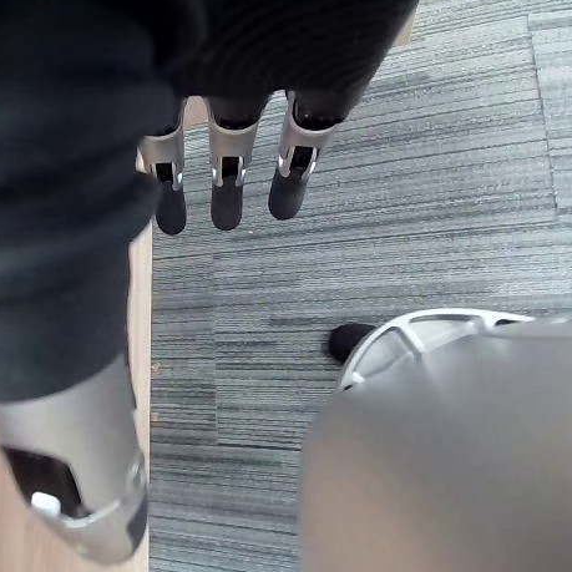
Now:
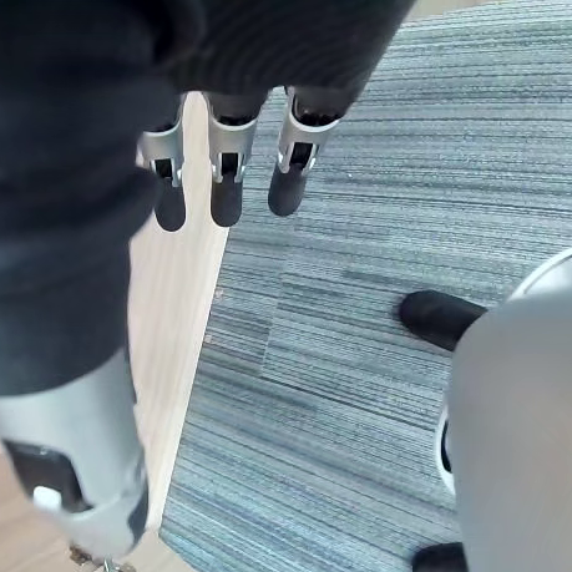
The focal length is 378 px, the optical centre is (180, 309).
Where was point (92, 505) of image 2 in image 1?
on the gripper
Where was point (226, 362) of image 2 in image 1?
[179, 437]
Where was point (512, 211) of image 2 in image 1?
[395, 240]
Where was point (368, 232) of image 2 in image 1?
[280, 280]
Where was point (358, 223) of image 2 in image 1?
[269, 274]
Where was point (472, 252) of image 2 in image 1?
[373, 281]
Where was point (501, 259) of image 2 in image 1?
[399, 283]
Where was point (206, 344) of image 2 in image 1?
[154, 423]
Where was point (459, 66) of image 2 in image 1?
hidden
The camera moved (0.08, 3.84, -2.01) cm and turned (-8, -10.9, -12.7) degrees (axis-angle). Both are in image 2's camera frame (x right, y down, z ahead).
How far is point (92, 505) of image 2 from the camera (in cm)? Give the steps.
Match in image 1: it moves with the camera, so can't triangulate
Estimated depth ≈ 6.8 cm
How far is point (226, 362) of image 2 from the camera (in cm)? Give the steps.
Match in image 1: (179, 437)
Lens distortion: small
Corrected for the turn = (179, 437) rotated by (8, 10.9, 12.7) degrees = (228, 386)
Shift in y = 386 − 362 = 24 px
Pixels from centre = 386 − 309 = 77 px
Depth = (focal length × move down − pixels from centre × move ahead) / shift = (378 × 3.84 − 77 × (-2.01)) / 24 = (1451.52 − (-154.77)) / 24 = 1606.29 / 24 = 66.9 cm
